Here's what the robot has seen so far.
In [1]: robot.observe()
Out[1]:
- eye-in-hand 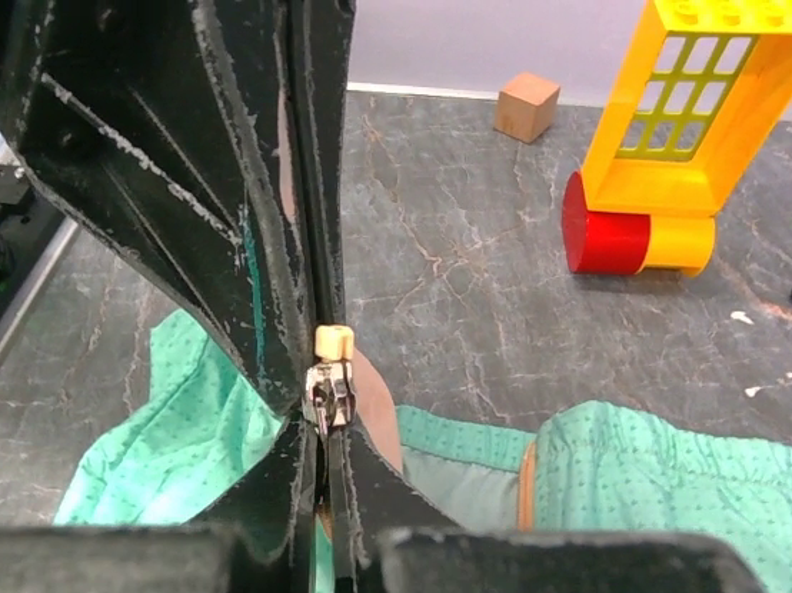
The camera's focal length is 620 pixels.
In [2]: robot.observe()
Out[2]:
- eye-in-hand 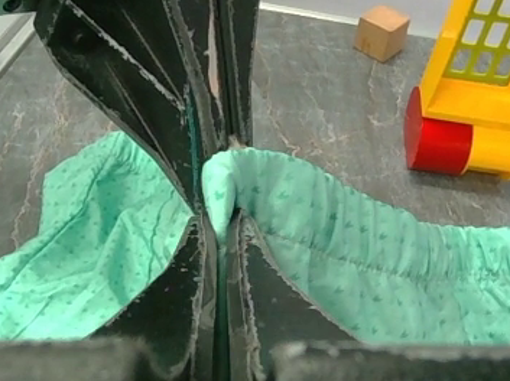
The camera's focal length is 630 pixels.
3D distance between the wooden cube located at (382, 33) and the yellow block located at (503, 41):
13.0 cm
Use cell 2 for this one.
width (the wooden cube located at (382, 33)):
4.0 cm
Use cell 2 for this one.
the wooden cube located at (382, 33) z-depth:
48.2 cm
